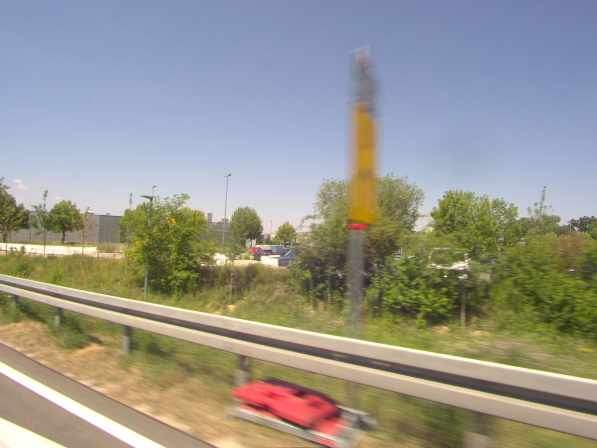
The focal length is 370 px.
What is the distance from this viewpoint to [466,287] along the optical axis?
1263 cm

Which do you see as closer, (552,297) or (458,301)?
(552,297)

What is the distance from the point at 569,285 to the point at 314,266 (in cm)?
880

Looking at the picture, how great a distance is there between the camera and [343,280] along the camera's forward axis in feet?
53.2

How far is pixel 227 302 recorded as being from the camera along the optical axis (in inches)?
670

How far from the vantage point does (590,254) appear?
36.0 ft

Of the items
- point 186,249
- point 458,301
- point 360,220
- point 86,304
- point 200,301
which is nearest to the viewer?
point 360,220

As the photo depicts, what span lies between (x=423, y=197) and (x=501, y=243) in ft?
69.0

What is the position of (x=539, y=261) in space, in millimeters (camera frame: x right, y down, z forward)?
(7952, 1180, 12033)

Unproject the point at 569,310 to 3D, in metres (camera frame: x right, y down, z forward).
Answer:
(8.19, 2.52, 10.99)

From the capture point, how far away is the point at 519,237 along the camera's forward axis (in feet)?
143

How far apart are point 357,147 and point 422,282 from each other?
11.1m

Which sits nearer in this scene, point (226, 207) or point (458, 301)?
point (458, 301)

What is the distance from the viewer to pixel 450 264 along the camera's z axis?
40.3ft

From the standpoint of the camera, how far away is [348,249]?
47.6 ft

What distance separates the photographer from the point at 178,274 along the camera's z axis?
58.3 feet

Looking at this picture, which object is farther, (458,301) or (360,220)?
(458,301)

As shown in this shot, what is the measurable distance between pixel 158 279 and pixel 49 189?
41.7 feet

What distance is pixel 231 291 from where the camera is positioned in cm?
1690

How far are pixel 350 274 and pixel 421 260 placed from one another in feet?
10.1

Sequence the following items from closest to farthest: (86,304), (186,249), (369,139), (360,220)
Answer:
(360,220)
(369,139)
(86,304)
(186,249)

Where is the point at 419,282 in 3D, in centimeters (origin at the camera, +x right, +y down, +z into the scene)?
(427, 197, 1285)

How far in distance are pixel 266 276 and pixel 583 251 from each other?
11.9 meters
